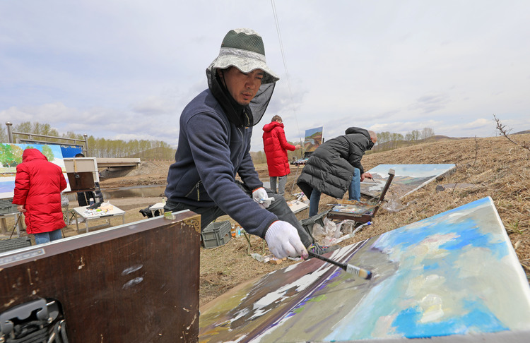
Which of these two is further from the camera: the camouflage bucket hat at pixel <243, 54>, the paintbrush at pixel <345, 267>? the camouflage bucket hat
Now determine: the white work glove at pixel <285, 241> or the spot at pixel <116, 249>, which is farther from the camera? the white work glove at pixel <285, 241>
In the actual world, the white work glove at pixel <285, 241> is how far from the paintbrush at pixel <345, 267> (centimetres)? 23.5 cm
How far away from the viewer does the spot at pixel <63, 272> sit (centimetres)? 78.2 cm
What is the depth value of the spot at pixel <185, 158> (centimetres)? 141.2 cm
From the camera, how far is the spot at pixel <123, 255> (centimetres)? 87.1 cm
